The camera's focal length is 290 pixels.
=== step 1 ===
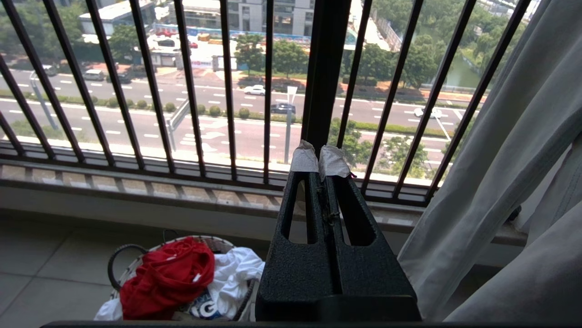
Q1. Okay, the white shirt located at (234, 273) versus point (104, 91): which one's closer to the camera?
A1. the white shirt located at (234, 273)

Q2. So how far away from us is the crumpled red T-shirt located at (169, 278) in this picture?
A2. 742 millimetres

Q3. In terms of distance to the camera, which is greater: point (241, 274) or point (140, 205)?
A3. point (140, 205)

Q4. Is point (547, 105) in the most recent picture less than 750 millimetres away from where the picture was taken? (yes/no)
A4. yes

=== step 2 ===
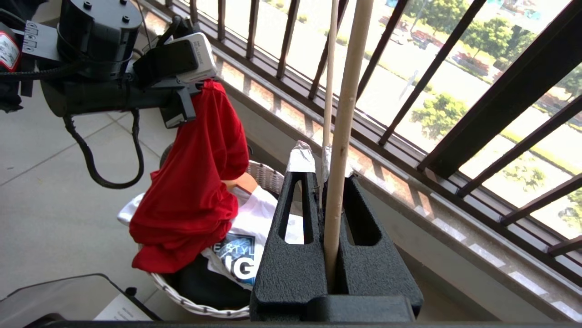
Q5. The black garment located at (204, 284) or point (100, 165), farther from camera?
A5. point (100, 165)

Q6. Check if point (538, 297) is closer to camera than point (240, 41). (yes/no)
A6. yes

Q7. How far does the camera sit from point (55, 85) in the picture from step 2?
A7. 275 millimetres

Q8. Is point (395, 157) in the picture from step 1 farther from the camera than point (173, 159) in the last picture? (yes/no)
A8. yes

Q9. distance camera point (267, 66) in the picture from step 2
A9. 955 millimetres

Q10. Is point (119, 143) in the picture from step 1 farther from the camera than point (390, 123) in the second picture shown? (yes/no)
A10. yes

